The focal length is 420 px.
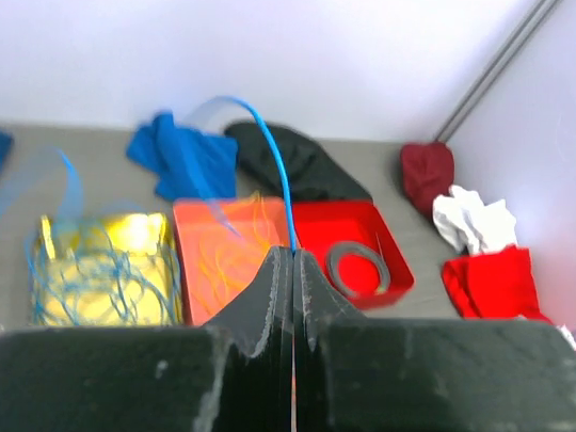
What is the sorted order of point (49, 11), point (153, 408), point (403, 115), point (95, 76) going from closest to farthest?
point (153, 408) < point (49, 11) < point (95, 76) < point (403, 115)

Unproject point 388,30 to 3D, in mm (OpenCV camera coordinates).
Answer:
(186, -343, 758)

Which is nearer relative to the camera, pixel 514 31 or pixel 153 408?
pixel 153 408

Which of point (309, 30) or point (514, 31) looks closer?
point (309, 30)

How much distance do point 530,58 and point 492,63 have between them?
0.079 m

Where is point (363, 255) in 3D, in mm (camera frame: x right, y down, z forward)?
(136, 71, 754)

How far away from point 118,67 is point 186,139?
15.2 cm

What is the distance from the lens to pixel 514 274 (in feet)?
2.585

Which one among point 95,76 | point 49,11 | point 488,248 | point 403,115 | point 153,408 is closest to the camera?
point 153,408

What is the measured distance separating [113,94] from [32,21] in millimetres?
154

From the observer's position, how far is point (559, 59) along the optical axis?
77.2cm

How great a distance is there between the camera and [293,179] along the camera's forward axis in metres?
0.733

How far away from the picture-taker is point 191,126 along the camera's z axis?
0.809 m

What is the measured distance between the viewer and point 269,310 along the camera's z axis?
0.088m

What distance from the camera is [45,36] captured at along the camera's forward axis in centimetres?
60.3

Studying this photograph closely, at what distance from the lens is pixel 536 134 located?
0.821 meters

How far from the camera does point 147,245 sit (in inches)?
24.76

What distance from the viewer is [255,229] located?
2.352ft

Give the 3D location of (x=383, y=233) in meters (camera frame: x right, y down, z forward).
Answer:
(0.173, 0.031, 0.754)

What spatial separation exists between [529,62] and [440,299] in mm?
518

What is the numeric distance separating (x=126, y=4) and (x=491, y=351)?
2.272 feet

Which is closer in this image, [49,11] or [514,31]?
[49,11]

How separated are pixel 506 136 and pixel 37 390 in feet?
3.285
